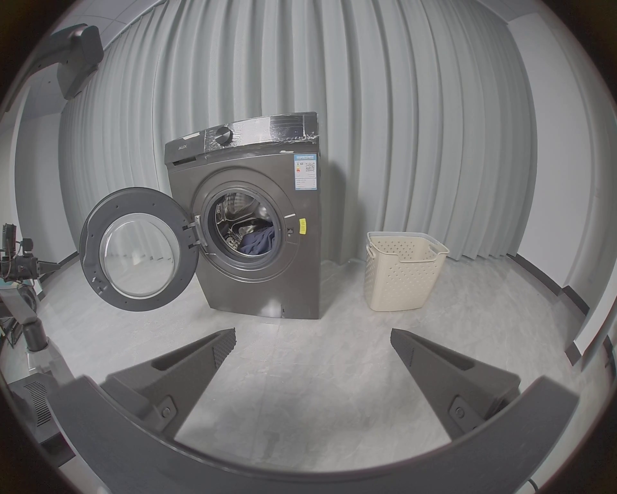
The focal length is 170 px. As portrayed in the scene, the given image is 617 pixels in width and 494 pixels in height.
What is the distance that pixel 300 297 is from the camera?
0.701 metres

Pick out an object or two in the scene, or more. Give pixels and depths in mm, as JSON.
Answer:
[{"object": "machine", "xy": [250, 219], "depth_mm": 863}, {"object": "basket", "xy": [404, 271], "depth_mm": 680}, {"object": "clothes", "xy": [258, 239], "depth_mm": 759}]

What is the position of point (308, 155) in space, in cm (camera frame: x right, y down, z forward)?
(-0.2, -27.2, 45.9)

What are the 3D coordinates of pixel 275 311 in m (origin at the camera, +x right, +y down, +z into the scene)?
(-0.161, 0.311, 0.755)

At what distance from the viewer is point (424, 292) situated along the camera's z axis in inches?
28.72

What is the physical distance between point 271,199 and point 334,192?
0.606m

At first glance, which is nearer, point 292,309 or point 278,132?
point 278,132

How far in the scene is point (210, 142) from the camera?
1.460 feet

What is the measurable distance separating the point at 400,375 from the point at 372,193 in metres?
1.012

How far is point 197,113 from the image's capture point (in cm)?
79.2

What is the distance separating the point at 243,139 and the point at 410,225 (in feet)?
3.803

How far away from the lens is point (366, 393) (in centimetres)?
44.5

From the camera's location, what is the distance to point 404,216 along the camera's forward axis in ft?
3.468

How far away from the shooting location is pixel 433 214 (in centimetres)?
104.7

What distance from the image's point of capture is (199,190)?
0.535 m

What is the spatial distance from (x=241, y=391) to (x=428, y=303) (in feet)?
3.358

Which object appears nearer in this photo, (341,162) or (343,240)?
(341,162)

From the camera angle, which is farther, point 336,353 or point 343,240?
point 343,240
